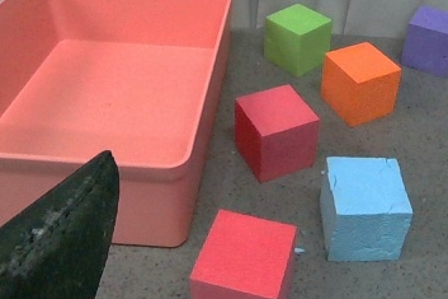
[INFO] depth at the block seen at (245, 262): 339mm.
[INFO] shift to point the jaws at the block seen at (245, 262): 33mm to the left, 209mm down.
